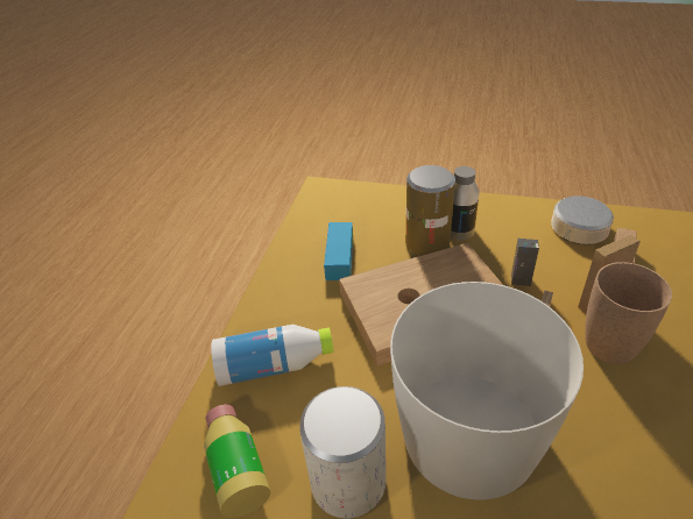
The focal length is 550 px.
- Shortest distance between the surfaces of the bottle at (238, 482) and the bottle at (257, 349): 3.8 cm
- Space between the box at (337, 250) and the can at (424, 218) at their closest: 7.9 cm
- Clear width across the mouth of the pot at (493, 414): 16.6 cm
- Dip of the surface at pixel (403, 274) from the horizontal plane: 0 degrees
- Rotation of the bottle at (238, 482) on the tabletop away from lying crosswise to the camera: 66 degrees
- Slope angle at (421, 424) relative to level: 86 degrees
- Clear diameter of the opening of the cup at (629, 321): 7.5 cm
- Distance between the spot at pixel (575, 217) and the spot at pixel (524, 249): 15.1 cm
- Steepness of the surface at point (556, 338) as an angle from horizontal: 87 degrees
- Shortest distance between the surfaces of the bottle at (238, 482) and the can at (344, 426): 3.7 cm
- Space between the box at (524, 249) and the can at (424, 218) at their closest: 9.8 cm
